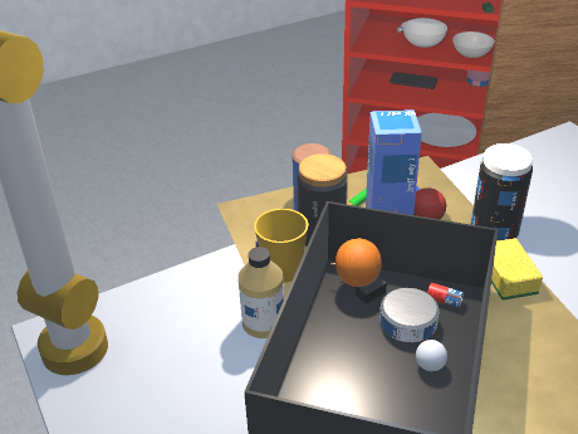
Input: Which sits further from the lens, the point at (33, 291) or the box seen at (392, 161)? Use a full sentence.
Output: Of the two, the box seen at (392, 161) and the point at (33, 291), the farther is the box seen at (392, 161).
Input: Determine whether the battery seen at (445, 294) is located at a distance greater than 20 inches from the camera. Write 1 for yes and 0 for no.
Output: 1
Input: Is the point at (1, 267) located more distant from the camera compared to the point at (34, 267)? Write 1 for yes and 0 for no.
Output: 1
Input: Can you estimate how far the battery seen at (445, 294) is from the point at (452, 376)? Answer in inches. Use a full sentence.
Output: The actual distance between the point at (452, 376) and the battery seen at (445, 294) is close to 5.5 inches.
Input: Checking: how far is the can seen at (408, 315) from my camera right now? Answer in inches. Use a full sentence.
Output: The camera is separated from the can seen at (408, 315) by 41.7 inches.
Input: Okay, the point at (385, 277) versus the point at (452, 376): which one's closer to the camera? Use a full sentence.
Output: Between the point at (385, 277) and the point at (452, 376), the one that comes first in depth is the point at (452, 376).
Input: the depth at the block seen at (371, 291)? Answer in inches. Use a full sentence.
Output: The estimated depth of the block seen at (371, 291) from the camera is 44.0 inches.
